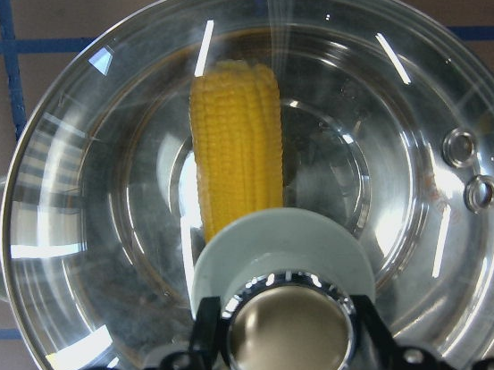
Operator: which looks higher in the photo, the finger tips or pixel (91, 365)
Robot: the finger tips
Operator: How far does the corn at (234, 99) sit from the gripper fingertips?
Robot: 4.2 inches
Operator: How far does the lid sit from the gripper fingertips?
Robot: 5.4 inches
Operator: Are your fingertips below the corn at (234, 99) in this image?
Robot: yes
